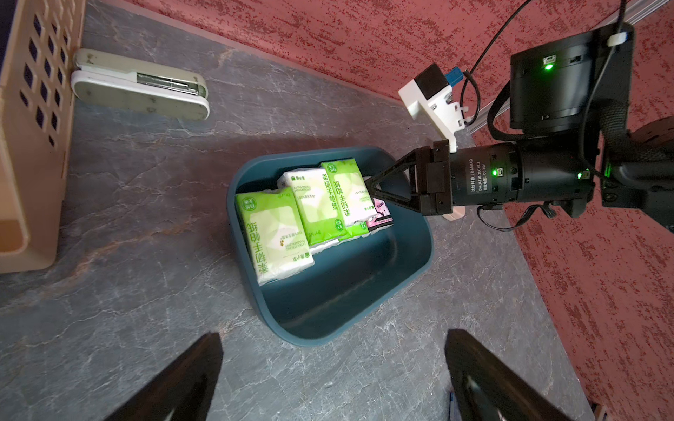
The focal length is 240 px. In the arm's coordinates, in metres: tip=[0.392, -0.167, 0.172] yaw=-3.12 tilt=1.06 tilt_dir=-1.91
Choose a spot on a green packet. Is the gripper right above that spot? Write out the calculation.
Green packet: at (270, 220)
Spot straight below the gripper: (241, 343)
Error right in the picture ≈ -0.006 m (measured in the arm's xy plane; from this camera angle, the point appears right of the landing spot)
Error up in the picture ≈ 0.088 m
Picture right, in the arm's axes = (cos(yaw), sin(yaw)) = (cos(-3.12), sin(-3.12)) = (-1.000, -0.022)
Picture up, in the arm's axes = (-sin(yaw), cos(yaw)) = (0.022, -1.000)
Move = error right × picture right + error up × picture up = -0.006 × (-1.000, -0.022) + 0.088 × (0.022, -1.000) = (0.008, -0.088) m
Goal = tip + move = (0.392, -0.167) + (0.008, -0.088) = (0.400, -0.255) m
Distance to move = √(0.008² + (-0.088)²) = 0.088 m
Lined up (within 0.02 m)? 0.088 ≥ 0.02, so no
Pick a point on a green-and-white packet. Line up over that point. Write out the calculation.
Green-and-white packet: at (354, 200)
Spot straight below the gripper: (241, 343)
Error right in the picture ≈ 0.088 m
Error up in the picture ≈ 0.134 m
Picture right, in the arm's axes = (cos(yaw), sin(yaw)) = (cos(-3.12), sin(-3.12)) = (-1.000, -0.022)
Picture up, in the arm's axes = (-sin(yaw), cos(yaw)) = (0.022, -1.000)
Move = error right × picture right + error up × picture up = 0.088 × (-1.000, -0.022) + 0.134 × (0.022, -1.000) = (-0.085, -0.136) m
Goal = tip + move = (0.392, -0.167) + (-0.085, -0.136) = (0.307, -0.303) m
Distance to move = √((-0.085)² + (-0.136)²) = 0.160 m
Lined up before the move (within 0.02 m)? 0.160 ≥ 0.02, so no
